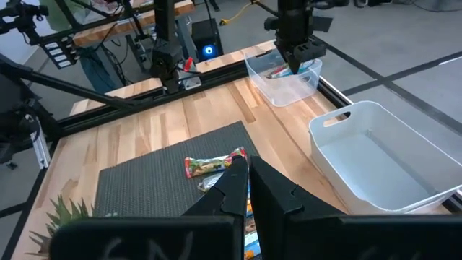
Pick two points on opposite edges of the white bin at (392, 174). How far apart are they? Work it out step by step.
True size ≈ 16.5 cm
Edges: (347, 206), (407, 125)
Size in pixels = √((407 − 347)² + (206 − 125)²) = 101 px
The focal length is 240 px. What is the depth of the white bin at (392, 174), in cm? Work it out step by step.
Distance from the camera = focal length × true size / size in pixels = 240 × 16.5 / 101 = 39.2 cm
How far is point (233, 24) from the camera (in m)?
3.431
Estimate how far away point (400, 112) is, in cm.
161.8
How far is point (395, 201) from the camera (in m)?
0.371
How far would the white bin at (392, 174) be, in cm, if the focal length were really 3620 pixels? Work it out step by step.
Distance from the camera = focal length × true size / size in pixels = 3620 × 16.5 / 101 = 591.4 cm
